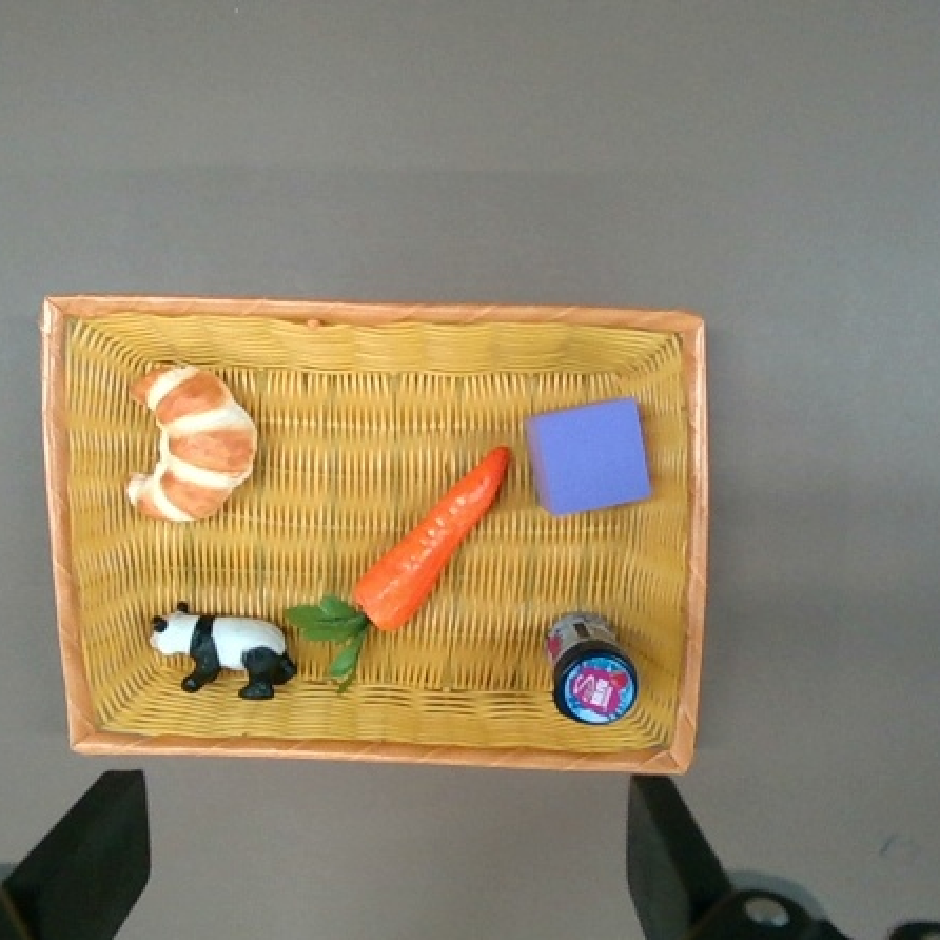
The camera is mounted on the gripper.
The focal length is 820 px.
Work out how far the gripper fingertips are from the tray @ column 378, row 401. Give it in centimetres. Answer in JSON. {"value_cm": 40.2}
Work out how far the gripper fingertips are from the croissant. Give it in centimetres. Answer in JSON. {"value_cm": 37.4}
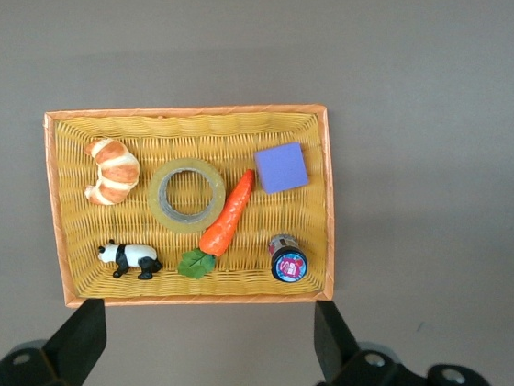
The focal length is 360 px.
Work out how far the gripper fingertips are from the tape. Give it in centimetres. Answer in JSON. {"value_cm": 35.5}
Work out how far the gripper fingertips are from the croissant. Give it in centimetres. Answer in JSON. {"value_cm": 38.6}
